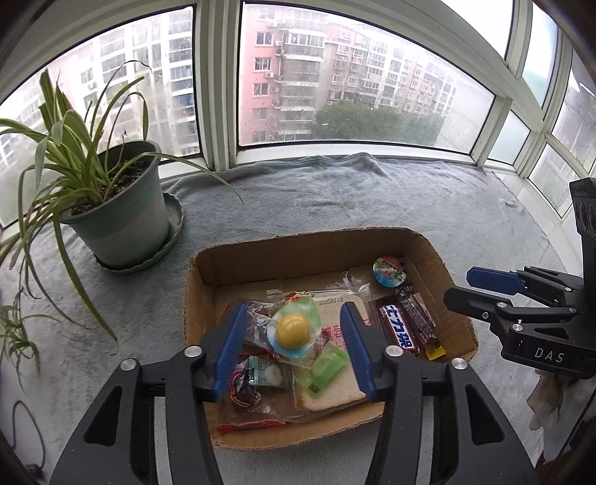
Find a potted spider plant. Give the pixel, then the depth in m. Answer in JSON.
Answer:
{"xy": [119, 213], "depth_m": 0.177}

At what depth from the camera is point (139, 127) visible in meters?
0.292

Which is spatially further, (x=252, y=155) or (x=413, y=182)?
(x=413, y=182)

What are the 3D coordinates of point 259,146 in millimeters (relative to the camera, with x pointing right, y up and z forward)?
(-66, 197, 413)

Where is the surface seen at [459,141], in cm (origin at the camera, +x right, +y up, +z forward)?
(56.8, 36.5, 57.0)

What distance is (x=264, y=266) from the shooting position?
236mm

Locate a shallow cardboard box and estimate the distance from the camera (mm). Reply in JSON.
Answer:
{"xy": [298, 254], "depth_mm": 236}

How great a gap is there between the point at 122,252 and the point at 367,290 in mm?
273

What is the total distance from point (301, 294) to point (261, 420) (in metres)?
0.118

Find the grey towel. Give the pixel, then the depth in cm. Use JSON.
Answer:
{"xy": [335, 198], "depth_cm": 36.9}

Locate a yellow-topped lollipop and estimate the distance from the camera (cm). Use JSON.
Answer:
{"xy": [294, 330], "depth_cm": 16.3}

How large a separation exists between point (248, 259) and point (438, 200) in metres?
0.424

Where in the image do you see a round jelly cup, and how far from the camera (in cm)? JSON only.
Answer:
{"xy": [388, 271], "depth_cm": 25.1}

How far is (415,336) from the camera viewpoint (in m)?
0.207

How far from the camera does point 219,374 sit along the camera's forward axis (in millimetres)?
66

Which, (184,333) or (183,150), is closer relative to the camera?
(184,333)

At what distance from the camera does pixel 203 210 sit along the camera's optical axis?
0.321m

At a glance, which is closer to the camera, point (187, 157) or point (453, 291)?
point (453, 291)

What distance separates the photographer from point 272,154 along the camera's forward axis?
41.2 centimetres

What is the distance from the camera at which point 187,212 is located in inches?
12.44

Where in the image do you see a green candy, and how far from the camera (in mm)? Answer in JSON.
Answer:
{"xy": [328, 364], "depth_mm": 168}

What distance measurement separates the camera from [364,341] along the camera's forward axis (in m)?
0.082

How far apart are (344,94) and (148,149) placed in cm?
37.1
